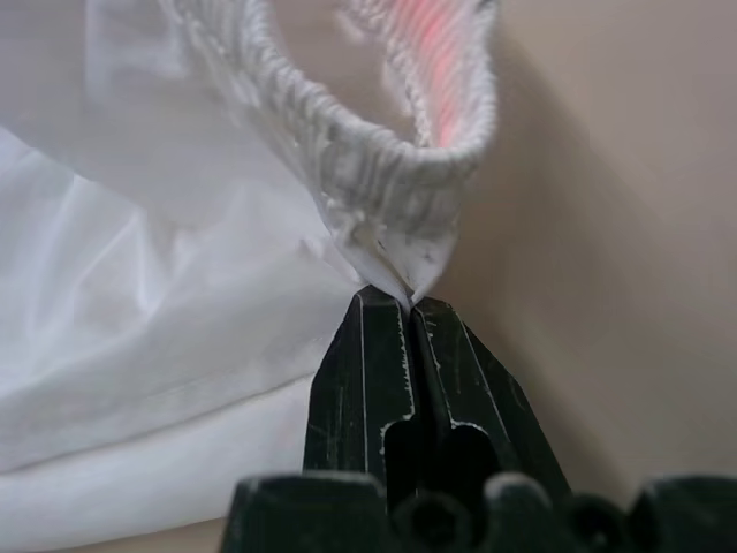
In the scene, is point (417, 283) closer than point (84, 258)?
Yes

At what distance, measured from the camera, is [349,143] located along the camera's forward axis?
63mm

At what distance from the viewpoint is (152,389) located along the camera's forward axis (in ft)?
0.376

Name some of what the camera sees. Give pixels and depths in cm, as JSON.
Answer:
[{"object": "shorts", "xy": [174, 289], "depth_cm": 11.6}]

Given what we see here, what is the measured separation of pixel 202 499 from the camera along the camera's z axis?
0.106 metres

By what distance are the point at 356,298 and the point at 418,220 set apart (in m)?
0.016

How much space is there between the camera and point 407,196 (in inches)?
2.67

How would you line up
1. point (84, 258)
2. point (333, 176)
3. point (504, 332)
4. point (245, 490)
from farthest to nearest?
point (84, 258) > point (504, 332) > point (333, 176) > point (245, 490)

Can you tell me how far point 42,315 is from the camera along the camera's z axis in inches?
5.33

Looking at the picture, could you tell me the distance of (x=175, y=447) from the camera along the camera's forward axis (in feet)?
0.362

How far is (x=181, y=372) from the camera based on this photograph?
0.113 metres

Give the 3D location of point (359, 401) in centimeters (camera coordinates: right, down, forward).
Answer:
(-0.1, 1.7, 6.1)

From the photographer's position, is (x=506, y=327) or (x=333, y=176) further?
(x=506, y=327)

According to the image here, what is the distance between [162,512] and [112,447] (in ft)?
0.072

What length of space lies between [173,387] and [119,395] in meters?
0.016

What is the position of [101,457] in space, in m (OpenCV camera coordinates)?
(-0.067, 0.047, 0.116)

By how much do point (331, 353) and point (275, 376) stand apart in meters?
0.041

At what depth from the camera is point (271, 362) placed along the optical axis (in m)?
0.107
